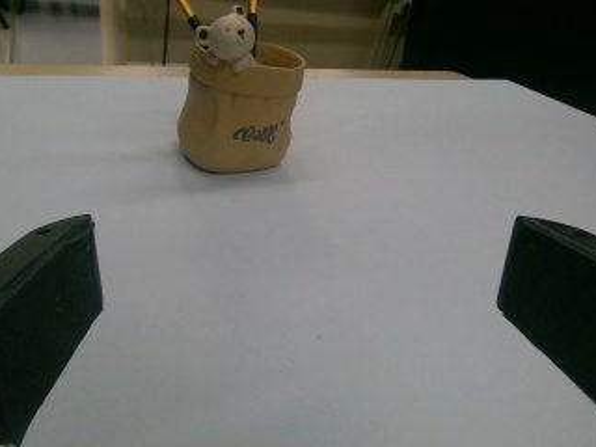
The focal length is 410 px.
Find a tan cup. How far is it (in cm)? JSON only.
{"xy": [233, 123], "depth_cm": 26.4}
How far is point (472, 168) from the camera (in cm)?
37.3
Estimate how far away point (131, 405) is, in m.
0.150
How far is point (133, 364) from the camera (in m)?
0.163
